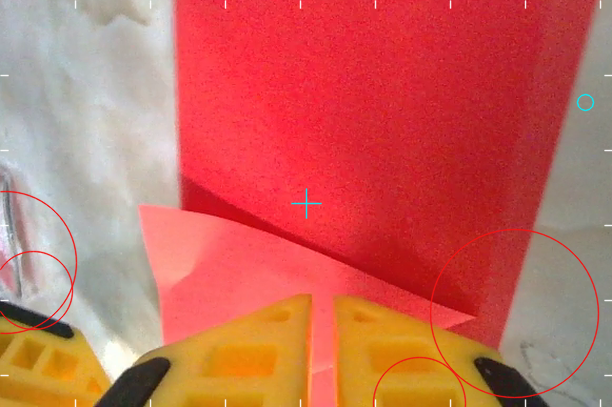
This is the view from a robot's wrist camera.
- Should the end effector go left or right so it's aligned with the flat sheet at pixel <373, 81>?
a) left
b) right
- b
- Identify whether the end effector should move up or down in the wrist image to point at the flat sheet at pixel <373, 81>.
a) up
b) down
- a
